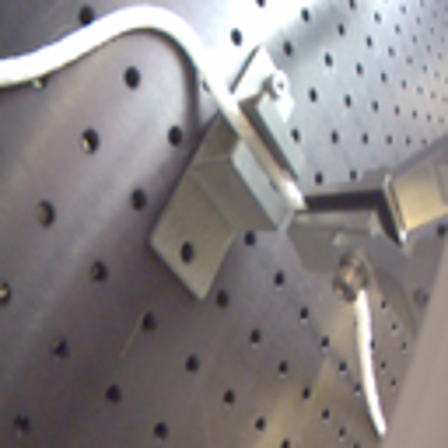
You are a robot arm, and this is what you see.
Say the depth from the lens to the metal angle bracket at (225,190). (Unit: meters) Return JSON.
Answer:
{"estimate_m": 0.14}
